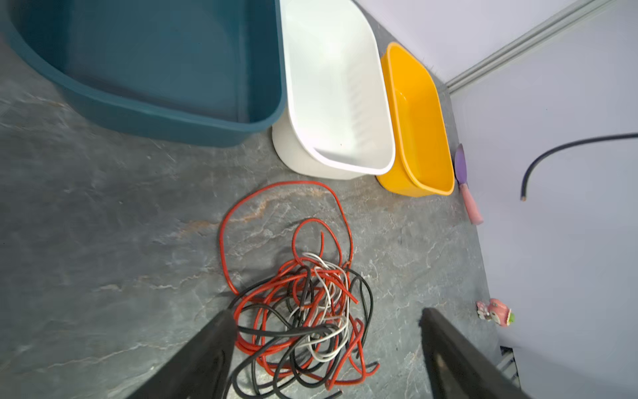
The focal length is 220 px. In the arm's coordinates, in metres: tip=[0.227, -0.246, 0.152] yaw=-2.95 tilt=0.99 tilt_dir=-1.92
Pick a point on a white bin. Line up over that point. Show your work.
White bin: at (333, 137)
Spot straight below the gripper: (222, 302)
Error right in the image ≈ 0.123 m
Error up in the image ≈ 0.200 m
Image right, in the arm's axes = (cos(yaw), sin(yaw)) = (cos(-2.95), sin(-2.95)) = (-0.982, -0.190)
Image up, in the arm's axes = (-sin(yaw), cos(yaw)) = (0.190, -0.982)
Move = error right × image right + error up × image up = 0.123 × (-0.982, -0.190) + 0.200 × (0.190, -0.982) = (-0.083, -0.220) m
Goal = tip + move = (0.227, -0.246) + (-0.083, -0.220) = (0.144, -0.466) m
Distance to move = √((-0.083)² + (-0.220)²) = 0.235 m
Lined up before the move (within 0.02 m)? 0.235 ≥ 0.02, so no
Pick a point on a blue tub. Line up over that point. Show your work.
Blue tub: at (167, 69)
Spot straight below the gripper: (222, 302)
Error right in the image ≈ -0.077 m
Error up in the image ≈ 0.190 m
Image right, in the arm's axes = (cos(yaw), sin(yaw)) = (cos(-2.95), sin(-2.95)) = (-0.982, -0.190)
Image up, in the arm's axes = (-sin(yaw), cos(yaw)) = (0.190, -0.982)
Move = error right × image right + error up × image up = -0.077 × (-0.982, -0.190) + 0.190 × (0.190, -0.982) = (0.112, -0.172) m
Goal = tip + move = (0.227, -0.246) + (0.112, -0.172) = (0.339, -0.418) m
Distance to move = √(0.112² + (-0.172)²) = 0.205 m
Lined up before the move (within 0.02 m)? 0.205 ≥ 0.02, so no
